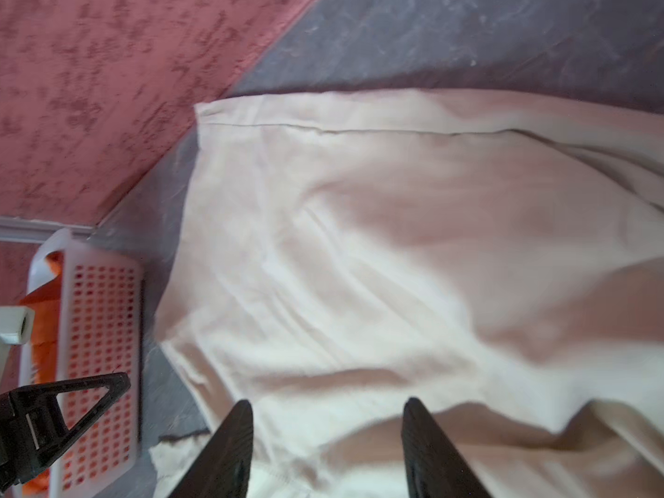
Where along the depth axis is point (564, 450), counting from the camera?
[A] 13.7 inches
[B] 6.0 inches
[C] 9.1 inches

[B] 6.0 inches

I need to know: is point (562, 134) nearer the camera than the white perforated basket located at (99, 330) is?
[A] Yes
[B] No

[A] Yes

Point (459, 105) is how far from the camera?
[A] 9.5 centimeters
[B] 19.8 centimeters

[B] 19.8 centimeters

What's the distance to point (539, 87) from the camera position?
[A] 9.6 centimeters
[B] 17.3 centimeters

[B] 17.3 centimeters

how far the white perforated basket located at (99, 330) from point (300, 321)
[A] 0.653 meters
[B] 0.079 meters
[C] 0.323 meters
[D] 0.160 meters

[C] 0.323 meters

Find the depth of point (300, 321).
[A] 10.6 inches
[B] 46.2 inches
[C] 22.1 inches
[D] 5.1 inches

[A] 10.6 inches

